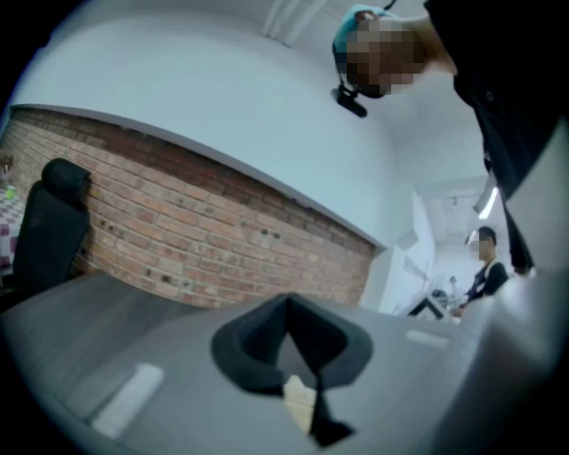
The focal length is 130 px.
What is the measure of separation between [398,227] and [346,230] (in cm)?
58.4

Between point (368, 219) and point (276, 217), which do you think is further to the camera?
point (368, 219)

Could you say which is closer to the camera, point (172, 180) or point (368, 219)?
point (172, 180)

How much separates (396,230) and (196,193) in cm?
149.2

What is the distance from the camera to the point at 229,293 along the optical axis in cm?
56.6

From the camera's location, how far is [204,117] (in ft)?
1.301

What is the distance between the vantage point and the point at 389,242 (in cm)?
104.2

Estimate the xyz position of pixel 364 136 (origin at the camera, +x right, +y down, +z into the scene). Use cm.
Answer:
(67.4, -78.8, 92.4)

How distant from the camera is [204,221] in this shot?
525mm

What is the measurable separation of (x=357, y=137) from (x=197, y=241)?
1.279 metres

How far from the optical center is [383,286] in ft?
3.153

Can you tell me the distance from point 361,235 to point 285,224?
0.623 meters

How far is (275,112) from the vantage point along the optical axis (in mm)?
542

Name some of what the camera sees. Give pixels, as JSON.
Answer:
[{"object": "small pale scrap", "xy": [300, 403]}, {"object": "black chair", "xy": [49, 232]}]

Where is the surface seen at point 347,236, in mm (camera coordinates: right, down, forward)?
(458, 69, 946)

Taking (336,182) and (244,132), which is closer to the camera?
(244,132)

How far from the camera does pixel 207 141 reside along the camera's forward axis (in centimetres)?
41.0

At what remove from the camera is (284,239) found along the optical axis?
2.309ft
